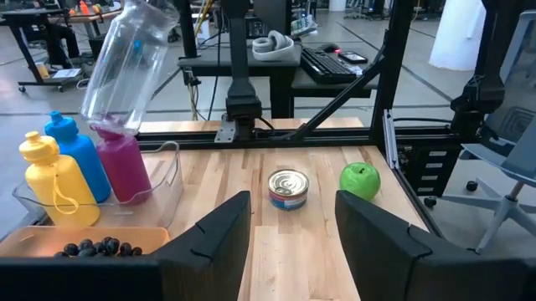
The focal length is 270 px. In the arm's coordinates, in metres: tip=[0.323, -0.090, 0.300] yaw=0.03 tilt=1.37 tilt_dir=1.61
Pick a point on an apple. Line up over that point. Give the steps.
Apple: pixel (360, 181)
Where the gripper would land: below the image
Error right in the image ≈ 0.156 m
Error up in the image ≈ 0.333 m
Image right, in the arm's axes = (cos(yaw), sin(yaw)) = (cos(0.03), sin(0.03)) = (1.000, 0.030)
Image up, in the arm's axes = (-sin(yaw), cos(yaw)) = (-0.030, 1.000)
Move = error right * image right + error up * image up = 0.156 * (1.000, 0.030) + 0.333 * (-0.030, 1.000) = (0.146, 0.338) m
New position = tip + move = (0.323, -0.090) + (0.146, 0.338) = (0.469, 0.248) m
Distance to move = sqrt(0.146^2 + 0.338^2) = 0.368 m
Lined up to begin with (within 0.02 m)? 0.368 >= 0.02, so no
